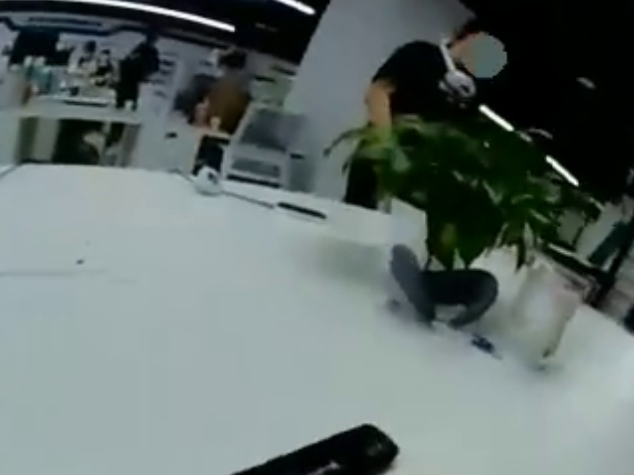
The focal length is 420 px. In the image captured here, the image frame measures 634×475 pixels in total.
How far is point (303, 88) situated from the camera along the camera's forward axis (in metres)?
3.167

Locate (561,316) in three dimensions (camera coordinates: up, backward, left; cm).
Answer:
(-10.0, -52.5, -35.1)

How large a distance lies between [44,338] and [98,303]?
7.9cm

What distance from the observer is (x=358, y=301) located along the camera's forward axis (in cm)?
56.2

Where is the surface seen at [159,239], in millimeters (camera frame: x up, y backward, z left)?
(7, -563, 219)

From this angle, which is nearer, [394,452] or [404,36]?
[394,452]

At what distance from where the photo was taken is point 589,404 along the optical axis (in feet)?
1.548

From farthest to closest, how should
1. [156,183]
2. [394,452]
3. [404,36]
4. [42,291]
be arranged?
[404,36] > [156,183] > [42,291] > [394,452]

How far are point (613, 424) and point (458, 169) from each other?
1.428 feet

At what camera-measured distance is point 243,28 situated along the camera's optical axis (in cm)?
366.5

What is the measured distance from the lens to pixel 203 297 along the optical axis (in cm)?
43.9

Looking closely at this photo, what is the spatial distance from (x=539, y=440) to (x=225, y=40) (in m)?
4.061

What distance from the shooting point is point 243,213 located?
2.694 ft

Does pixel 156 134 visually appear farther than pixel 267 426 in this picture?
Yes

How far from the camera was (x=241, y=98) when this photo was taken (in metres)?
2.641

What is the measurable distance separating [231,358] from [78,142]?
332.9 cm

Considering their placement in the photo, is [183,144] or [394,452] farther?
[183,144]

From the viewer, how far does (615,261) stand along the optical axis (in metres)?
1.409

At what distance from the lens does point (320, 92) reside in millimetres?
2992

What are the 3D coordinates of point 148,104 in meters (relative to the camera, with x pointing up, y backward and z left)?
(0.947, -2.582, 1.133)

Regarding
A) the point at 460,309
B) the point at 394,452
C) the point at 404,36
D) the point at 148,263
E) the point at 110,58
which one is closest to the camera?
the point at 394,452

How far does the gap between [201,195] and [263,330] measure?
52.9cm

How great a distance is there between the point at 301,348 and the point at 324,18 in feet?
10.961
